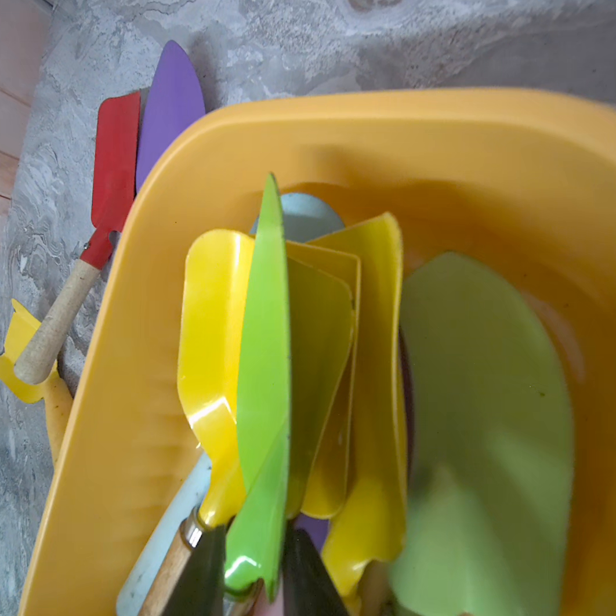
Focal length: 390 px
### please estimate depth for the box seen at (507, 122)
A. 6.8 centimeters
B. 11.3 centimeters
A

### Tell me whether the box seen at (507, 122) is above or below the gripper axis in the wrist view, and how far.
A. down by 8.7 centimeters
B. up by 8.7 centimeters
B

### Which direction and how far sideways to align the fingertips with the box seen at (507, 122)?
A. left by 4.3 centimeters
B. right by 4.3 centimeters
B

